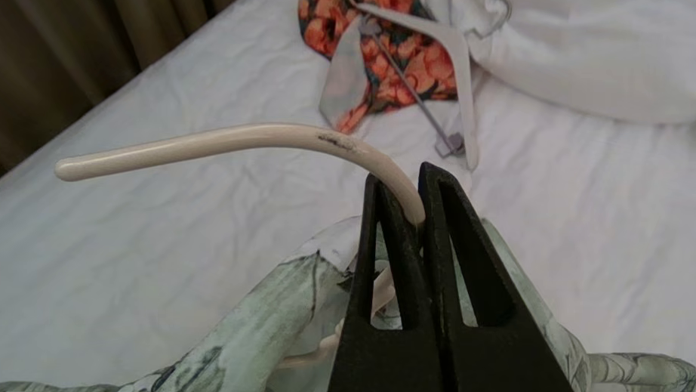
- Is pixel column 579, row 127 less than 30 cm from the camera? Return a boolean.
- false
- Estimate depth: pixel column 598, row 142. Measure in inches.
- 32.6 in
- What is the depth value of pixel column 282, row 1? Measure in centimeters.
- 108.2 cm
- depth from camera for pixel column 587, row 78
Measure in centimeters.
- 80.0 cm
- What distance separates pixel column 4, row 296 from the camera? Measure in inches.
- 29.3 in
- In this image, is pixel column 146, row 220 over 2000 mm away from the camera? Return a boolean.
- false
